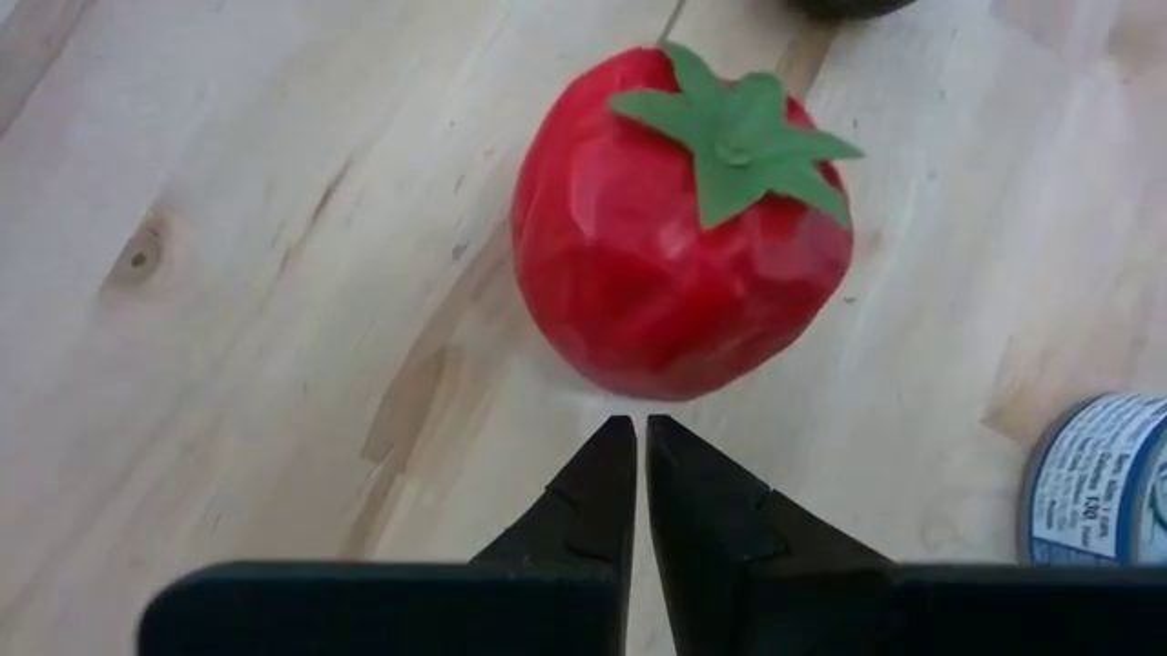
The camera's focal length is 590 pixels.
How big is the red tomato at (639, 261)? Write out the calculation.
True span ≈ 5.7 cm
Endpoints: (560, 353), (785, 95)
Span in the image = √((785 - 560)² + (353 - 95)²) = 342 px
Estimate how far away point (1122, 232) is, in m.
0.188
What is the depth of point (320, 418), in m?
0.133
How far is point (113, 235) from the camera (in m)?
0.127
